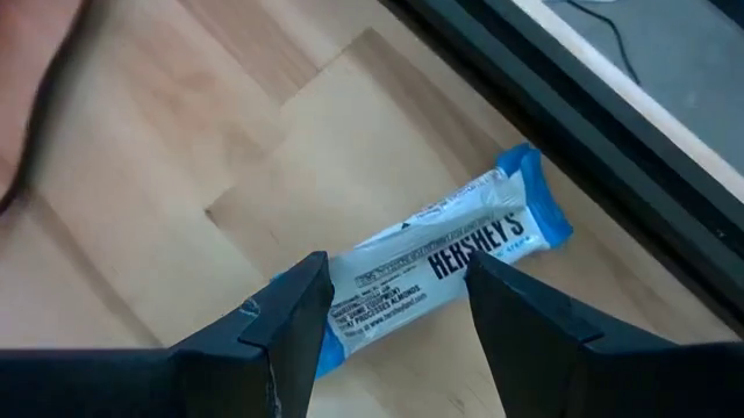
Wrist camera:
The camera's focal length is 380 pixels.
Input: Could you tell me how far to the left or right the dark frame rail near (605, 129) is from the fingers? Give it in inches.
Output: Right by 2.3 in.
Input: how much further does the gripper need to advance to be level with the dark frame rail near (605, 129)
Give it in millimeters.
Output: 16 mm.
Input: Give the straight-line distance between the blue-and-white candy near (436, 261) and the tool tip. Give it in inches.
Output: 0.4 in.
